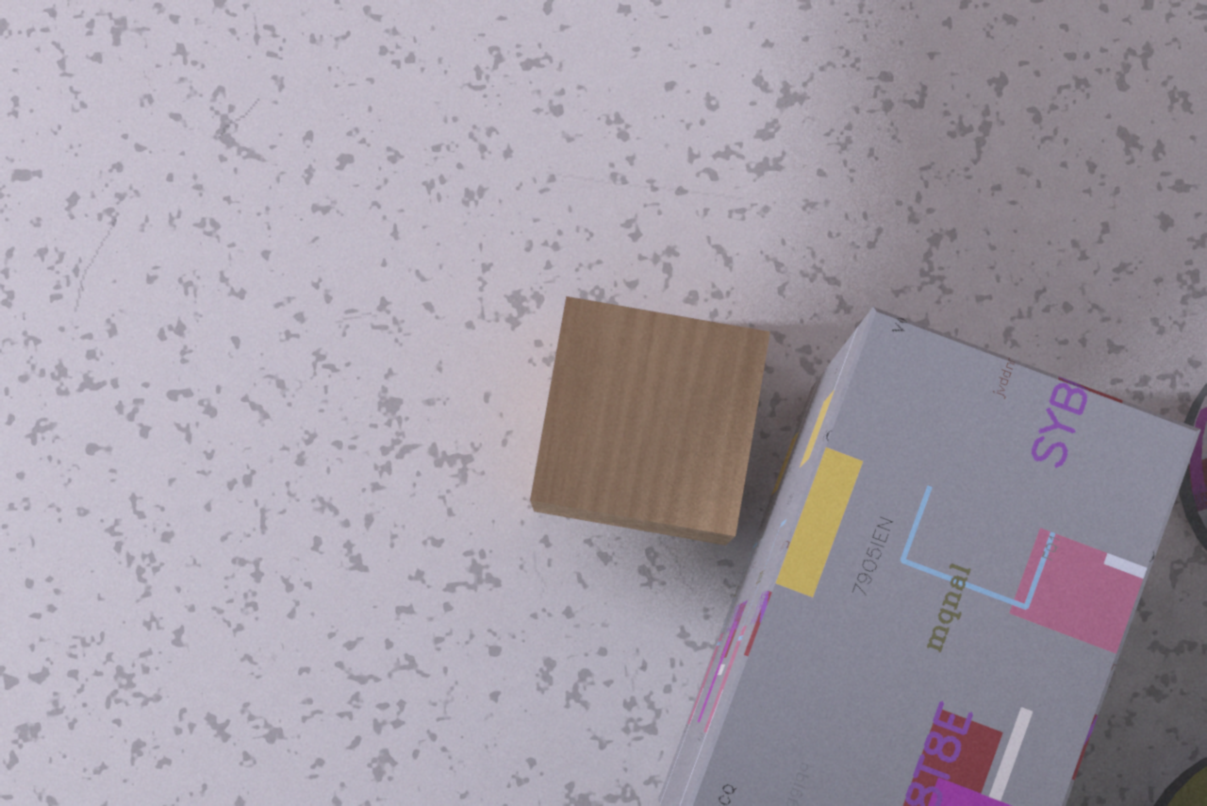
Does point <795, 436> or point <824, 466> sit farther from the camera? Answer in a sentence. Point <795, 436> is deeper.
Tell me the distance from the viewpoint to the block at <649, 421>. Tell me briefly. 64.6 centimetres or so.
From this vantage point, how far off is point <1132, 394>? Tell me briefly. Around 69.4 centimetres.
